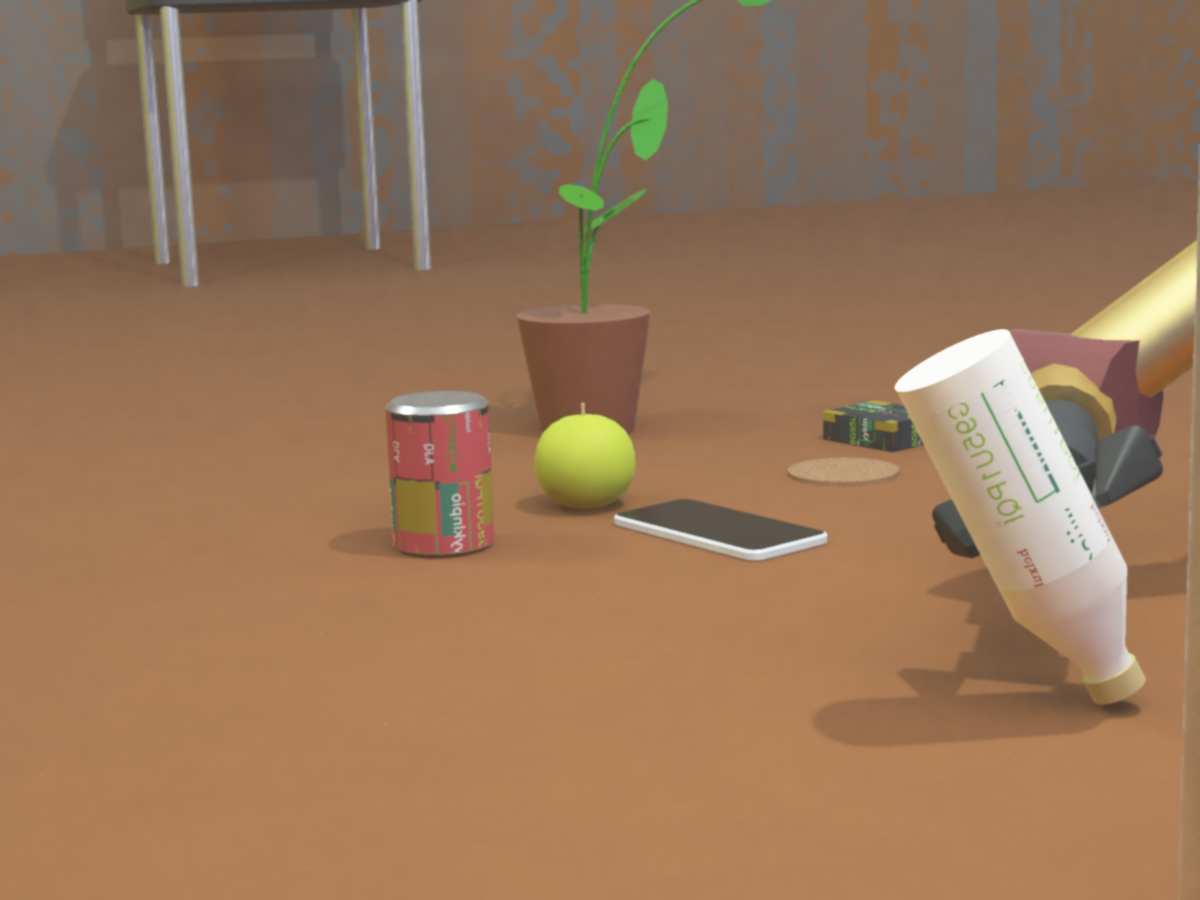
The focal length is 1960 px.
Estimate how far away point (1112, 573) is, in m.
1.01
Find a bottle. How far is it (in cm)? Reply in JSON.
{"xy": [1026, 505], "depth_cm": 99.4}
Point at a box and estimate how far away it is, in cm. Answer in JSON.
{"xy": [871, 426], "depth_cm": 171.4}
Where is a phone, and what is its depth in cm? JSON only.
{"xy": [721, 529], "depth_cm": 142.2}
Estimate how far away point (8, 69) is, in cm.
363.4
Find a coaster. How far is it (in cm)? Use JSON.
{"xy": [843, 472], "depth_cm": 161.2}
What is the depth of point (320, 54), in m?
3.81
